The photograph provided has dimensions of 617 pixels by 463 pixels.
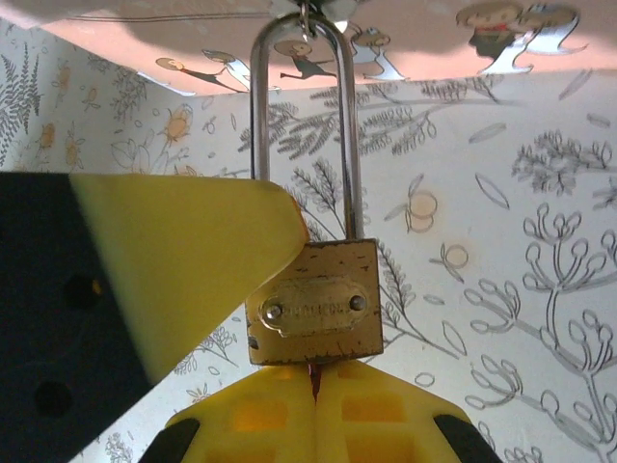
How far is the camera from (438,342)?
0.399 feet

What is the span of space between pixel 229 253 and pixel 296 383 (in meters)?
0.030

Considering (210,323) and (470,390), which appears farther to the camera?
(470,390)

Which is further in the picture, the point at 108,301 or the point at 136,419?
the point at 136,419

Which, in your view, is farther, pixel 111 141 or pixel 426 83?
pixel 111 141

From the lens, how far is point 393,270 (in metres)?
0.131

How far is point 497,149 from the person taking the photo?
0.383 feet

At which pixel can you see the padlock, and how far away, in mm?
[313, 309], 80 mm

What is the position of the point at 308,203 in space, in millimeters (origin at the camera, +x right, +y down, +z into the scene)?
(-1, -11, 151)

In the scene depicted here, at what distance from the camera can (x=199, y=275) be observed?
0.063 m

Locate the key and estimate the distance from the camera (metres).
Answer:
(313,372), 0.081 metres

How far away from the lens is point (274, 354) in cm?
7.9

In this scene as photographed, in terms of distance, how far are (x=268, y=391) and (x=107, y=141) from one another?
212mm

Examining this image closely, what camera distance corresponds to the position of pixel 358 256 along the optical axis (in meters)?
0.082

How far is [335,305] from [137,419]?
171 mm

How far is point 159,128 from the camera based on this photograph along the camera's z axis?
0.665 ft

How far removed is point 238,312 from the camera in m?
0.166

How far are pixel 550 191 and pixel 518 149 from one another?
0.016 metres

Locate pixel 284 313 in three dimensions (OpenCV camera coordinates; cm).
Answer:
(-0.6, 1.7, 7.9)
